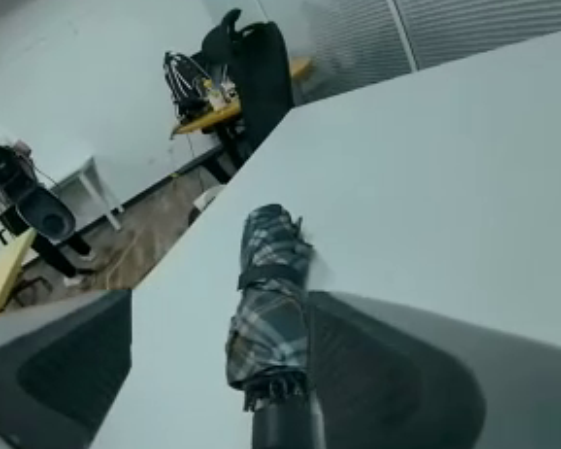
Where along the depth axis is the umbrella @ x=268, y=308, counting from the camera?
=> Looks like 23cm.
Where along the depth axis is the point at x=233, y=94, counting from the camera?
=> Looks like 143cm.
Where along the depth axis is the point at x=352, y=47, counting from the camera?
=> Looks like 132cm.
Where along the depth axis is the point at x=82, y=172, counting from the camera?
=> Looks like 247cm.
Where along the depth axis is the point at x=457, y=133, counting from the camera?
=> Looks like 40cm.
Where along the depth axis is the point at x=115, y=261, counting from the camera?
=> Looks like 226cm.
